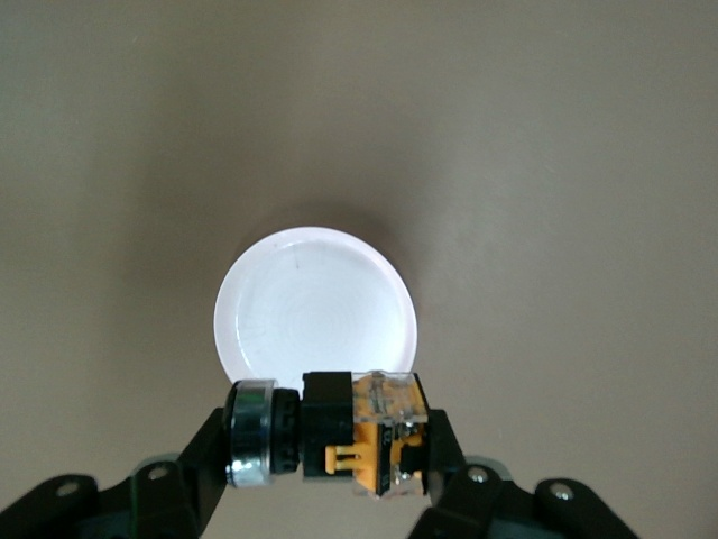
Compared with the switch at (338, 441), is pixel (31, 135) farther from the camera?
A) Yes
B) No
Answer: A)
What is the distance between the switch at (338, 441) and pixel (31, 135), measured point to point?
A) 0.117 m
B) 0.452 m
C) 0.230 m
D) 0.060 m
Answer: B)
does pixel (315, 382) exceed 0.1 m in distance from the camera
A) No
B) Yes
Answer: B)
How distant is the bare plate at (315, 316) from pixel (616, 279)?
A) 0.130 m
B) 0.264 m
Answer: B)
